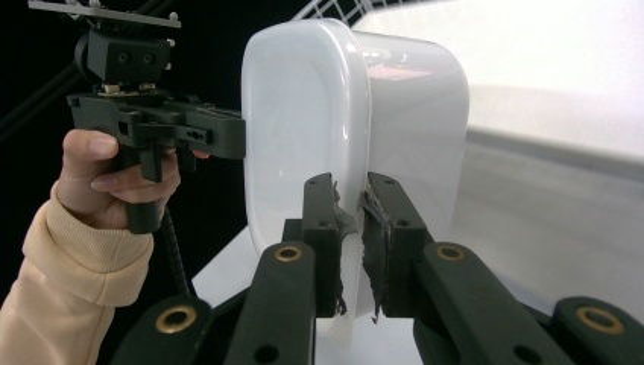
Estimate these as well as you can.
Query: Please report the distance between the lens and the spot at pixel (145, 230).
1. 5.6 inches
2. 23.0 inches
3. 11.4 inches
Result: 3
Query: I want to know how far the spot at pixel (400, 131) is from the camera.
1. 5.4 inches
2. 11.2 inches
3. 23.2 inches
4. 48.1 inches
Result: 1
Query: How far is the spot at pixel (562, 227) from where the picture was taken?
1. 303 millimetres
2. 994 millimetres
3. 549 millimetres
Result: 1
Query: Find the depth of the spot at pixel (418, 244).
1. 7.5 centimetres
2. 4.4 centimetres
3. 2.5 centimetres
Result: 1
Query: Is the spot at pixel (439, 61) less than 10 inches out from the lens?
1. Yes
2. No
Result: 1
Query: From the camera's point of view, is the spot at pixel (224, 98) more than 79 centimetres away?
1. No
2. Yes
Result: 2
